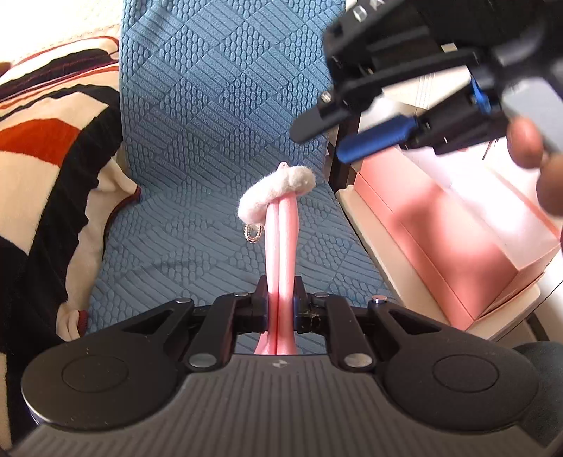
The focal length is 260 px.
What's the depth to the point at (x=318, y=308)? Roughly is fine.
102 mm, roughly.
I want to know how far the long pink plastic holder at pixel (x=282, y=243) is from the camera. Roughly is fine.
Approximately 127 mm.
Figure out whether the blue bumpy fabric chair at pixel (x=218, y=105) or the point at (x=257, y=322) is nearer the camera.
The point at (x=257, y=322) is in front.
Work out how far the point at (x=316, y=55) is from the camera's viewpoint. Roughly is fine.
Its depth is about 355 mm.
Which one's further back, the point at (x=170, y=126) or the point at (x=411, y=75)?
The point at (x=170, y=126) is farther.
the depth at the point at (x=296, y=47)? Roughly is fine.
It's roughly 341 mm from the lens.
